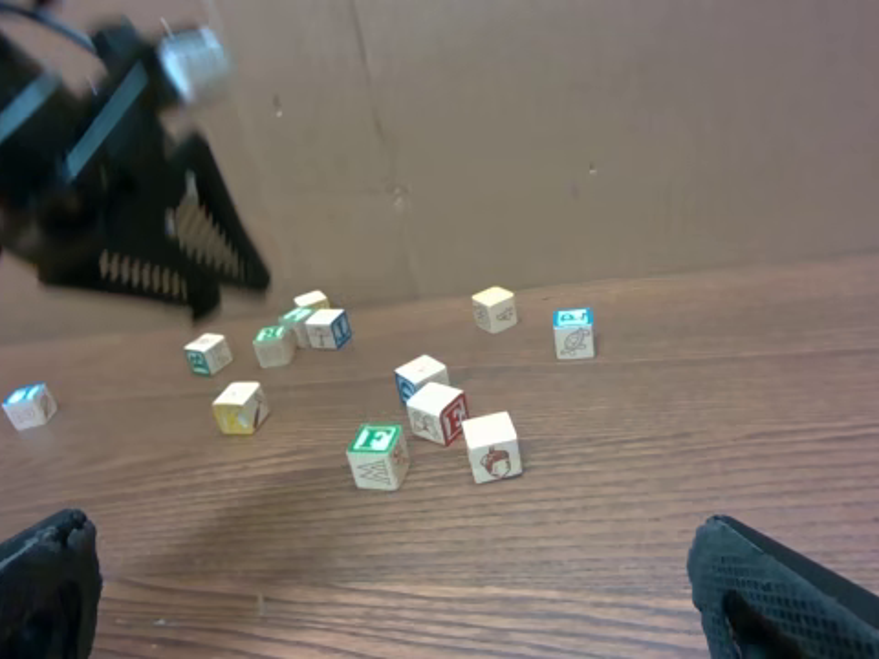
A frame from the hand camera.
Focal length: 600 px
Query: Would the small cream cube at <240, 403> be too wide for fingers opened to 2.1cm? Reply YES or NO.
Result: YES
Query: Against the blue-faced cube at <30, 405>, is the small cream cube at <240, 403> positioned right or left in this shot?
Result: right
